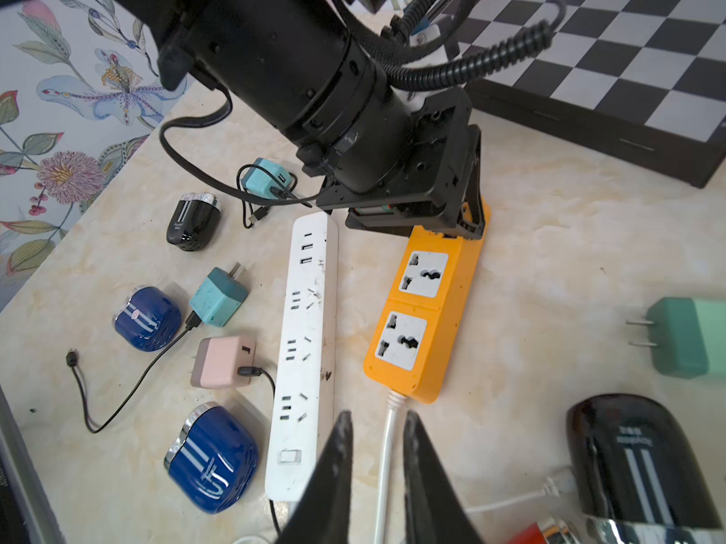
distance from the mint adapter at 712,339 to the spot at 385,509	219 millimetres
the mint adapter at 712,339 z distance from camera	163 millimetres
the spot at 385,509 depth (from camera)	210 millimetres
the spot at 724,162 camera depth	215 millimetres
